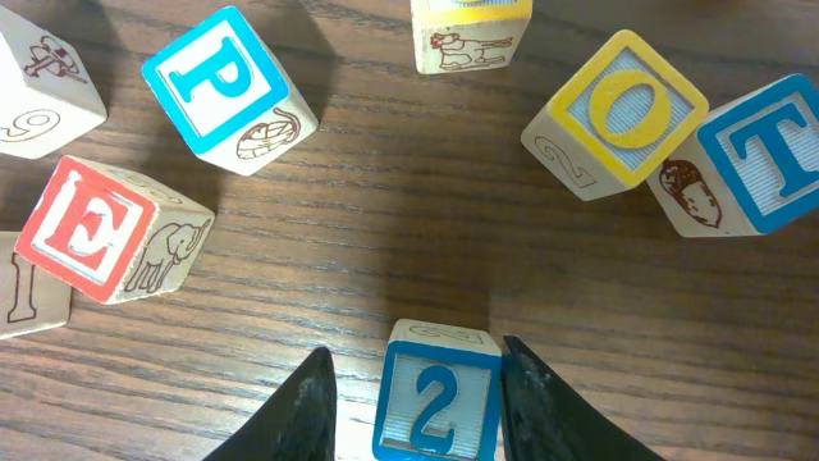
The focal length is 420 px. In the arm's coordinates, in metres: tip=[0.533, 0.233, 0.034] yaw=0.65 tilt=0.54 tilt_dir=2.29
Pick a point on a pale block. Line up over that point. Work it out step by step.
Pale block: pixel (115, 231)
Going straight down, the gripper lands at: (404, 381)
Gap right in the picture ≈ -0.074 m
Gap up in the picture ≈ 0.035 m
Picture right, in the arm's axes = (cos(yaw), sin(yaw)) = (cos(0.65), sin(0.65)) = (0.796, 0.605)
Picture up, in the arm's axes = (-sin(yaw), cos(yaw)) = (-0.605, 0.796)
Move = gap right × picture right + gap up × picture up = -0.074 × (0.796, 0.605) + 0.035 × (-0.605, 0.796) = (-0.080, -0.017) m
New position = tip + move = (0.533, 0.233) + (-0.080, -0.017) = (0.453, 0.216) m
Length of the move = √((-0.080)² + (-0.017)²) = 0.082 m
Lined up to begin with (within 0.02 m)? 0.082 ≥ 0.02, so no
